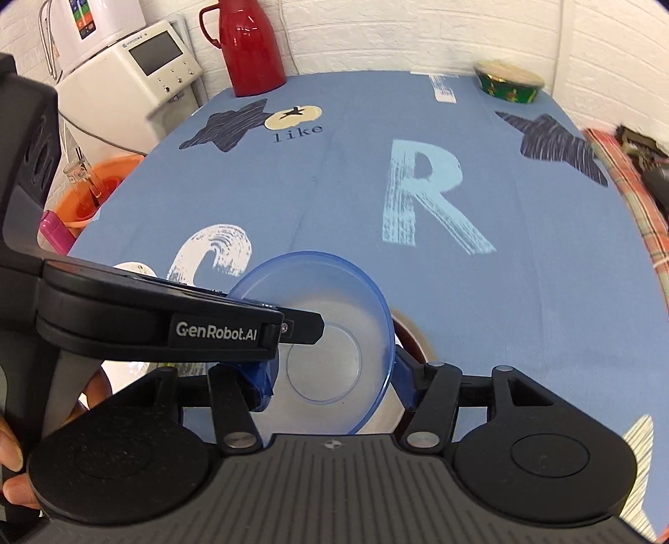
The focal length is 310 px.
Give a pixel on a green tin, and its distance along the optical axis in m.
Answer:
(508,86), 0.460 m

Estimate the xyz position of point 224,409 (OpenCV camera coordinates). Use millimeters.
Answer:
(-27, 33, 68)

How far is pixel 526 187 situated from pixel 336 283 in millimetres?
322

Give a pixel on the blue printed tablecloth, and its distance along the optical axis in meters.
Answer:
(523, 293), 0.247 meters

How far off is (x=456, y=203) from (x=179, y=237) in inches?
13.24

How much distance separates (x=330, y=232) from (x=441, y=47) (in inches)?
23.54

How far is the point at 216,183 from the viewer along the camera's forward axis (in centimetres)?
41.9

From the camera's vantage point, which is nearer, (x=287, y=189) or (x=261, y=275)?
(x=261, y=275)

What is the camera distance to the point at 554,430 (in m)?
0.049

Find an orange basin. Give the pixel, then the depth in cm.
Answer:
(100, 188), 70.0 cm

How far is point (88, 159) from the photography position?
756 mm

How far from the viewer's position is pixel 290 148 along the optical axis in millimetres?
443

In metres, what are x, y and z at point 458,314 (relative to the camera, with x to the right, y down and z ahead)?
(0.105, 0.035, 0.247)

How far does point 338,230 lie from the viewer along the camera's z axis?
0.324 metres

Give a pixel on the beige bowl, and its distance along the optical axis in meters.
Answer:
(418, 339), 0.190 meters

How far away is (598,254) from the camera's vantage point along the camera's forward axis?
255mm

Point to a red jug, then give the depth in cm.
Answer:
(251, 46), 56.3 cm

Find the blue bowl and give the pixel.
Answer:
(330, 318)

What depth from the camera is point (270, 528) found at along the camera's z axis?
34mm

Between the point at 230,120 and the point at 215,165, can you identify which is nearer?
the point at 215,165

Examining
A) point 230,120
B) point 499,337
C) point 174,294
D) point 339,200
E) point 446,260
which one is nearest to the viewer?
point 174,294

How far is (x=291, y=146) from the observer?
1.468ft

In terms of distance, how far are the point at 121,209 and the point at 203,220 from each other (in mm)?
212
